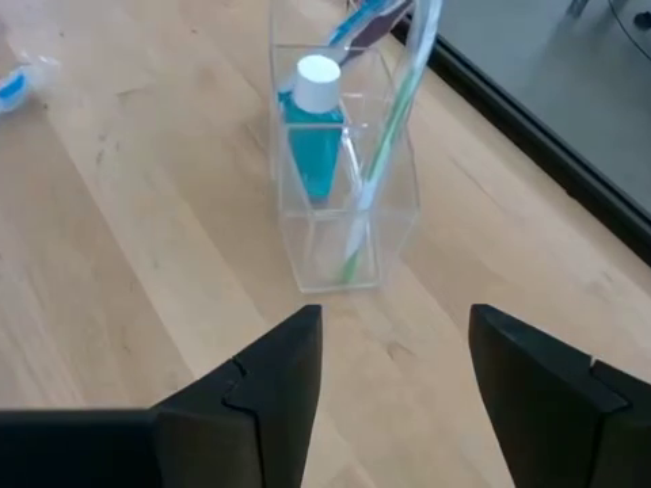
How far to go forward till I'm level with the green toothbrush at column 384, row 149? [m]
0.131 metres
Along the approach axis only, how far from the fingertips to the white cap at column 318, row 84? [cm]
13.9 centimetres
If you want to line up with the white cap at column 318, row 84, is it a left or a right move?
Left
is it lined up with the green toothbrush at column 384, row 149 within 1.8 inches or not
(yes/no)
Yes
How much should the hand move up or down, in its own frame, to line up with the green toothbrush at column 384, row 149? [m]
Up by 0.023 metres
